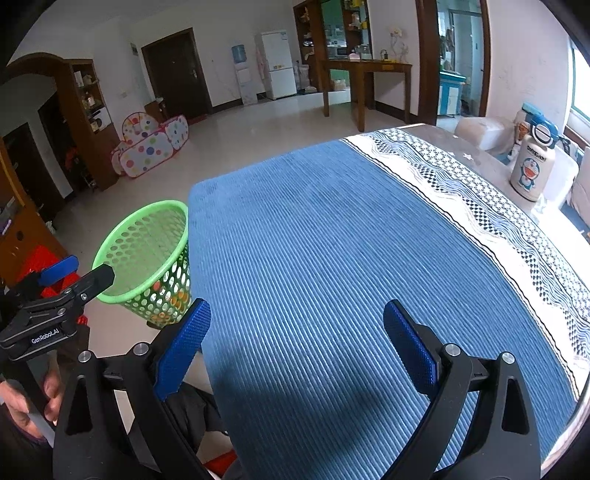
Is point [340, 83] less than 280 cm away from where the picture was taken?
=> no
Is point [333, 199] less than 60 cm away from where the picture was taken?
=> yes
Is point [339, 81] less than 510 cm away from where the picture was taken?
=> yes
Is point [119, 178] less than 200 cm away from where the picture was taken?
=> no
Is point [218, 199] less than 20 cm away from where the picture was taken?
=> no
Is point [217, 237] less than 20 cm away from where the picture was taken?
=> no
